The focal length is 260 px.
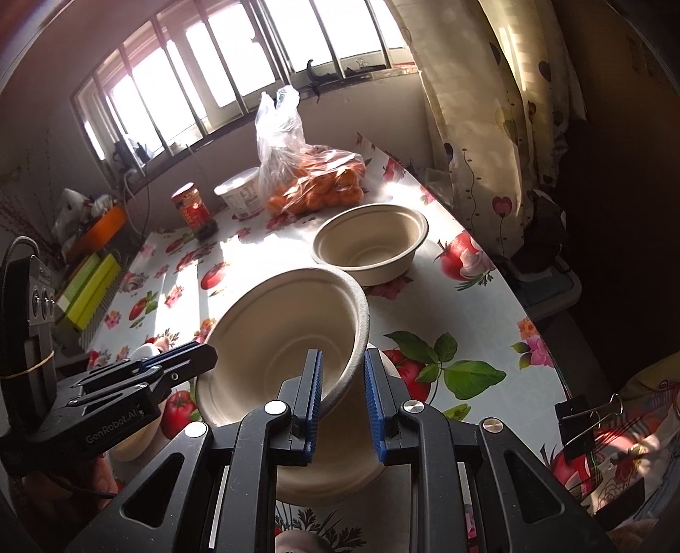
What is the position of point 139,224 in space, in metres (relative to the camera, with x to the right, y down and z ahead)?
(-0.716, -0.230, 0.714)

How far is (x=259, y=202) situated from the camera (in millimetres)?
553

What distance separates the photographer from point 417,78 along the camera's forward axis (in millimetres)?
520

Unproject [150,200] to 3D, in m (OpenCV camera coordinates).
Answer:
(-0.634, -0.299, 0.674)

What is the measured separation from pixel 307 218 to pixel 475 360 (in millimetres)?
368

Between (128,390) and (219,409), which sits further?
(219,409)

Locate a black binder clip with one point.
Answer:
(582,420)

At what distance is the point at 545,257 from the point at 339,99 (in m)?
0.68

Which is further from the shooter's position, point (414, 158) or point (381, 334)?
point (414, 158)

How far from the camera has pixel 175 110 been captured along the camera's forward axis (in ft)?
1.75

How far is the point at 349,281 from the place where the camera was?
0.16m

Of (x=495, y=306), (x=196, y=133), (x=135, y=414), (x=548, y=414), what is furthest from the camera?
(x=196, y=133)

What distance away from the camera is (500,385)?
170 millimetres

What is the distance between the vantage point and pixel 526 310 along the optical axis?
53.2 cm

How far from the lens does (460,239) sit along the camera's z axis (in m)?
0.28

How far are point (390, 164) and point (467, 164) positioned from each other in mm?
153

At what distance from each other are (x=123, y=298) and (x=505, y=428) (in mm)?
754

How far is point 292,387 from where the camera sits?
93 millimetres
